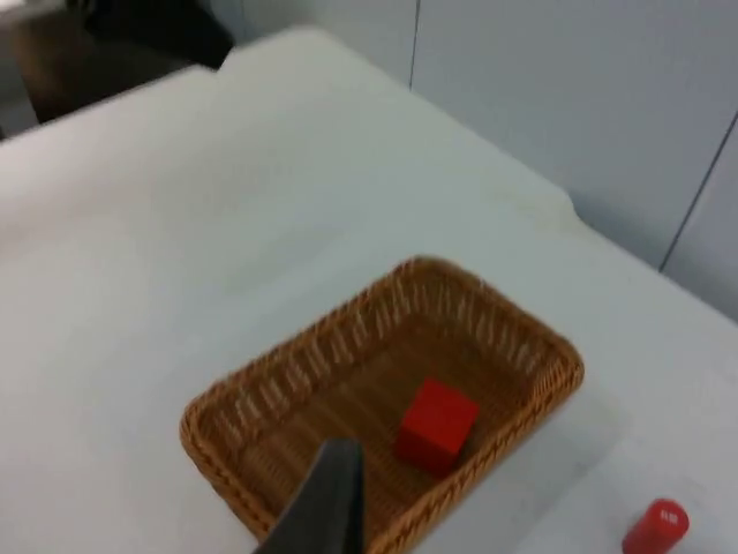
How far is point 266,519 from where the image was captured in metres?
0.480

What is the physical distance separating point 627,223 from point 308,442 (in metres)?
0.461

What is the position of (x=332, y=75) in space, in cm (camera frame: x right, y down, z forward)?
(-5.0, -31.9, 101.5)

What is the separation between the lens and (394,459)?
0.578 metres

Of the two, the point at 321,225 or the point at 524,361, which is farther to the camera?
the point at 321,225

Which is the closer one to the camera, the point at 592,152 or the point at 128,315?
the point at 128,315

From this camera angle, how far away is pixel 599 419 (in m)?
0.633

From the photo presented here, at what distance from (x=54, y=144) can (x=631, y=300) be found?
2.266 feet

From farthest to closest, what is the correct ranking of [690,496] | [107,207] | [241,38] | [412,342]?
[241,38] > [107,207] > [412,342] > [690,496]

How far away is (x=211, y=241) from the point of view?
0.760 metres

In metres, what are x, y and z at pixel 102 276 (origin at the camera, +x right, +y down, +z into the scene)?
(-0.268, -0.021, 0.714)

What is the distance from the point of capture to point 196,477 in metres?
0.568

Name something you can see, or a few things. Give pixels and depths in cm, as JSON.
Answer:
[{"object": "basket", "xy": [232, 421], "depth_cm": 56.8}, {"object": "cube", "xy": [437, 426], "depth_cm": 53.9}, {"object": "cylinder", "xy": [656, 530], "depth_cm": 50.3}]

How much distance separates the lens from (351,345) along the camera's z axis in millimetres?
632

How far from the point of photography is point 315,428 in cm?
59.4

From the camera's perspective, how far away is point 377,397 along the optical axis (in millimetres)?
619

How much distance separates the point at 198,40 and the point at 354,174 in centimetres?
47.6

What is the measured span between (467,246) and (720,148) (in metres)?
0.263
